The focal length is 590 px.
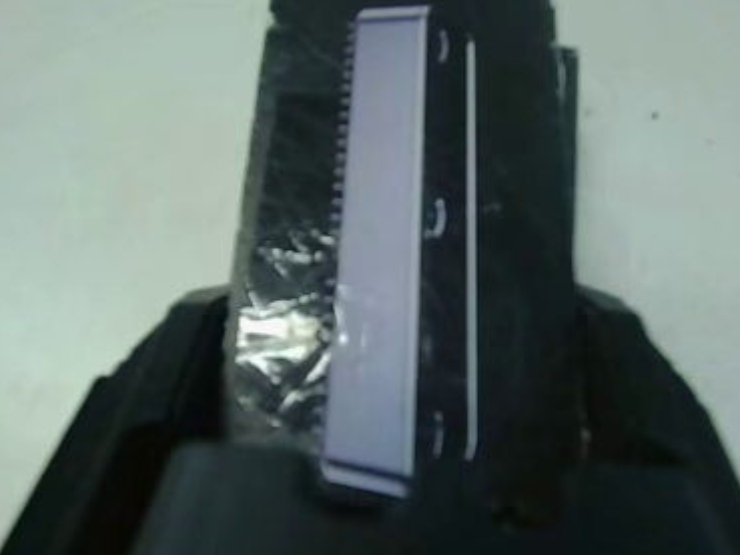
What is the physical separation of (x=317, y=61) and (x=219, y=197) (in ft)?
0.157

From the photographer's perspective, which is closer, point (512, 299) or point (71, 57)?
point (512, 299)

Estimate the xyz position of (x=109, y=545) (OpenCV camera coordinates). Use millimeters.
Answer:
(-31, 32, 68)

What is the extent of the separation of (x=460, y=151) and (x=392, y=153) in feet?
0.041

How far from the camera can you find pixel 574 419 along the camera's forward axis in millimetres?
92

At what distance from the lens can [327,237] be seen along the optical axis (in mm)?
105

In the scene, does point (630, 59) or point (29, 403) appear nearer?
point (29, 403)

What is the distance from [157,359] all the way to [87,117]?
9.8cm

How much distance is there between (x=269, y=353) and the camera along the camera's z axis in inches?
3.78

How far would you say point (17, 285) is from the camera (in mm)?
136

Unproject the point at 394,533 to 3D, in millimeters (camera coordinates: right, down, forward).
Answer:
(2, 22, 49)

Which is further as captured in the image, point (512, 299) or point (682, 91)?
point (682, 91)

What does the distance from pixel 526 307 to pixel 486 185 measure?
0.080 ft

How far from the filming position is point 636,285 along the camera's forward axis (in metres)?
0.150

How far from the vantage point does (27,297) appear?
13.4cm

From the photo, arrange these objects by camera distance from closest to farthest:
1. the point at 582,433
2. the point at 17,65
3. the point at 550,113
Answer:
1. the point at 582,433
2. the point at 550,113
3. the point at 17,65

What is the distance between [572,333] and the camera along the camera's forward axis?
98 mm

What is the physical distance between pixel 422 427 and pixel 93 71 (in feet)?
0.458

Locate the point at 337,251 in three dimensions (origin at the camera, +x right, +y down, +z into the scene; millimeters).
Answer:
(-5, -4, 104)

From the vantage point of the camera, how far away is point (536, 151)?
0.113 m

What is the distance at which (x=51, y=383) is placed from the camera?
125 millimetres

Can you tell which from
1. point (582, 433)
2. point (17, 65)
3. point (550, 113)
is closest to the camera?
point (582, 433)
